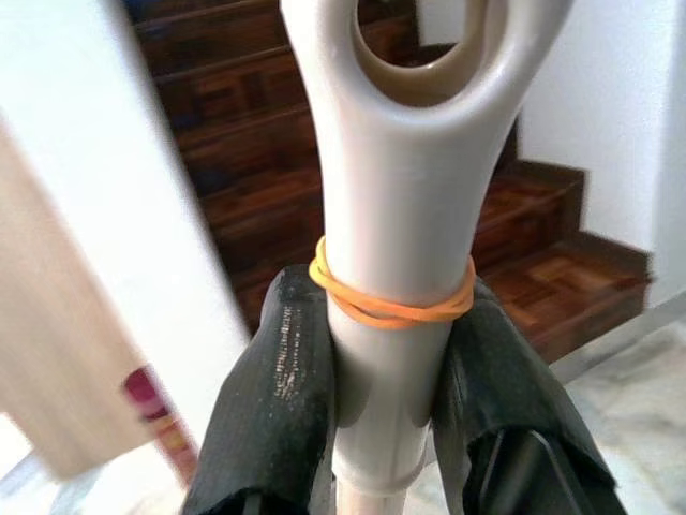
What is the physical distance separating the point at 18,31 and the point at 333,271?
0.49m

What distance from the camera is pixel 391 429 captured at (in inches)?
3.16

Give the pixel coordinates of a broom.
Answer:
[399, 214]

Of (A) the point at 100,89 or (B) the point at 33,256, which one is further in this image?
(B) the point at 33,256

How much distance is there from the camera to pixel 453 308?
6.2cm

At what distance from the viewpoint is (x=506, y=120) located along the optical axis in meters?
0.07

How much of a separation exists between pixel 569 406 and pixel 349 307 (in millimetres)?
37

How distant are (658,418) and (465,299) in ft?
3.62

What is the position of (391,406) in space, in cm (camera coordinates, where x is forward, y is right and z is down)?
(7.5, 0.8, 2.6)

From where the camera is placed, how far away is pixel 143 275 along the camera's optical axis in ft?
1.75

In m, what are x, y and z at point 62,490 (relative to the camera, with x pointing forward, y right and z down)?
(1.065, -0.691, 0.574)

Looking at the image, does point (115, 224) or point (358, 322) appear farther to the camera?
point (115, 224)

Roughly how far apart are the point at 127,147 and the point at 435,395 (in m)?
0.49

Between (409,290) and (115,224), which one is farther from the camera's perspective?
(115,224)

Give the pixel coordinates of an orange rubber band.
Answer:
(392,307)

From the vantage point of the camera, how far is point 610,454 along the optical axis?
86.6 cm

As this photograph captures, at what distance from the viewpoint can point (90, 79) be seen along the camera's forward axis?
434 mm

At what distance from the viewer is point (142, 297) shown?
1.786 feet

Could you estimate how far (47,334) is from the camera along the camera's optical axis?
933mm
